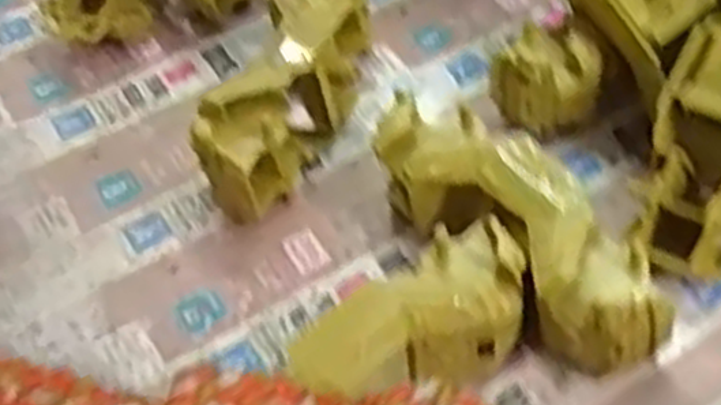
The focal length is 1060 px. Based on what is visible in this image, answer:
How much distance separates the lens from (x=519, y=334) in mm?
445

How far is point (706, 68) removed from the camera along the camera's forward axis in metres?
0.460

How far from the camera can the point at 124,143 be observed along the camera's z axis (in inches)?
22.93

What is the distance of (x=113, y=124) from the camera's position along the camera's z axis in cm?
59.8

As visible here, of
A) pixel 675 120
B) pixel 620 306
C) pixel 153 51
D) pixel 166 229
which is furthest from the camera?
pixel 153 51

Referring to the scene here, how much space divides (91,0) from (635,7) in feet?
1.012

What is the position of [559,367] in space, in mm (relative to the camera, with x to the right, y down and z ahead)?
(85, 71, 447)

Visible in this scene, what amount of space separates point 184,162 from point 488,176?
176 mm

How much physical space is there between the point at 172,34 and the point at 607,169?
0.275m

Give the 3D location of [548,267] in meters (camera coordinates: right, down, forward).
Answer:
(0.075, 0.026, 0.417)

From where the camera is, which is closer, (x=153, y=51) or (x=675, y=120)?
(x=675, y=120)

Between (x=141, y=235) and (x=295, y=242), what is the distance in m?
0.076

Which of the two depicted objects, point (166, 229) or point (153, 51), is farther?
point (153, 51)

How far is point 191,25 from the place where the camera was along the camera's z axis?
2.169 feet

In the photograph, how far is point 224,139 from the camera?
513mm

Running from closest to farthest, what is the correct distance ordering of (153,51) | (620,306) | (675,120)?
(620,306), (675,120), (153,51)

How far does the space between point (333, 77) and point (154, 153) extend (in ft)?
0.332

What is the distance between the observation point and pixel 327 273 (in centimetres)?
50.7

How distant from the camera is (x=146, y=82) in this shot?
0.621 m

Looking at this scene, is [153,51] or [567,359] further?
[153,51]

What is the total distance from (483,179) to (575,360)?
0.088 metres

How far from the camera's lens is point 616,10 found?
1.600ft

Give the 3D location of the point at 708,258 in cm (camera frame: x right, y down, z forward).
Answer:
(15.2, 2.5, 44.9)
